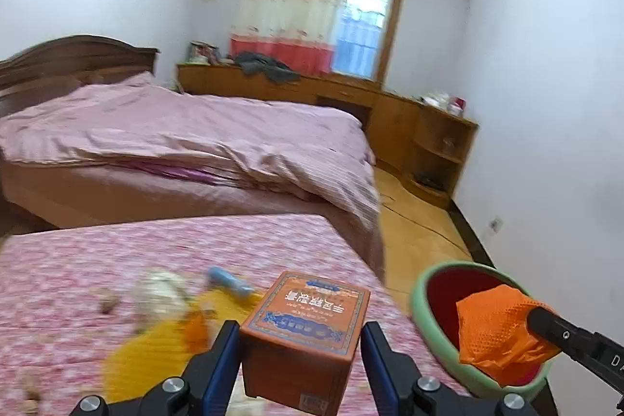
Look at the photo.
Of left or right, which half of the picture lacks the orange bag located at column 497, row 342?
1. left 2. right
1
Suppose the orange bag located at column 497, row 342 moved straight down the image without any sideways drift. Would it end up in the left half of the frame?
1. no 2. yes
1
